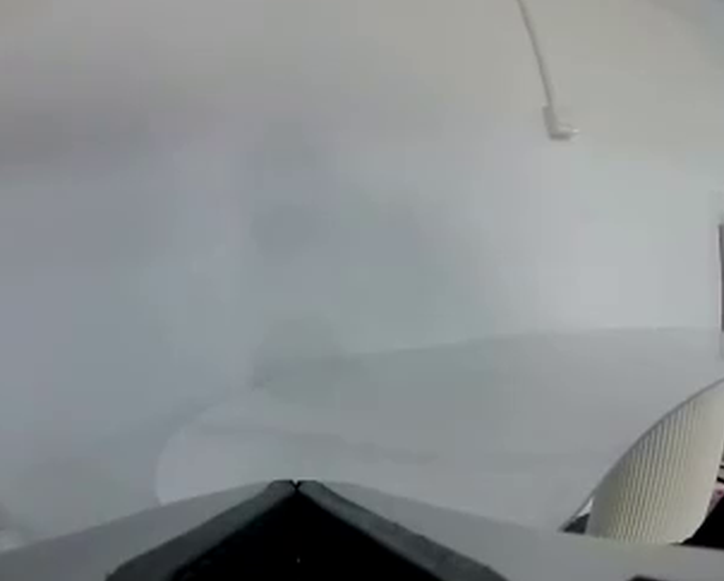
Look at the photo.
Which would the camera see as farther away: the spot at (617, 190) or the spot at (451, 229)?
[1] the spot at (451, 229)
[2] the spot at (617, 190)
[2]
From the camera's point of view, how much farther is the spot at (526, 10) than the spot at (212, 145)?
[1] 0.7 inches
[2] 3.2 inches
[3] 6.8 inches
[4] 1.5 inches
[3]
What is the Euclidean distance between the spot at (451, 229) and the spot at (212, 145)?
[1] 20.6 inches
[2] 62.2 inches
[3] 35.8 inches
[1]
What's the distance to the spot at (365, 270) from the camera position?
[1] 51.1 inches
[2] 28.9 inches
[2]
